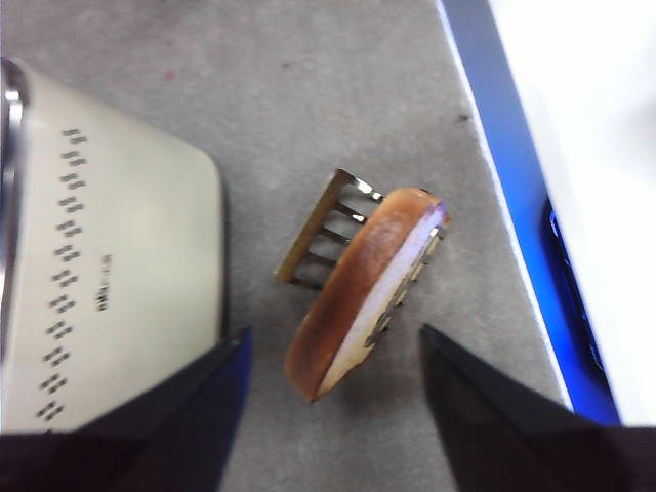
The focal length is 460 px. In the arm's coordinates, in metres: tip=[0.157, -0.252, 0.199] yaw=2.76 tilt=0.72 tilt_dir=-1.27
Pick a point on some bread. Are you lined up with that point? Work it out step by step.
Bread: at (385, 250)
Spot straight below the gripper: (489, 342)
Error right in the picture ~ -0.010 m
Error up in the picture ~ 0.038 m
Picture right, in the arm's axes = (cos(yaw), sin(yaw)) = (cos(2.76), sin(2.76)) = (-0.928, 0.372)
Picture up, in the arm's axes = (-sin(yaw), cos(yaw)) = (-0.372, -0.928)
Move = error right * picture right + error up * picture up = -0.010 * (-0.928, 0.372) + 0.038 * (-0.372, -0.928) = (-0.005, -0.039) m
New position = tip + move = (0.157, -0.252) + (-0.005, -0.039) = (0.152, -0.291) m
Length of the move = sqrt((-0.005)**2 + (-0.039)**2) = 0.039 m
Lined up (within 0.02 m)? 0.039 >= 0.02, so no
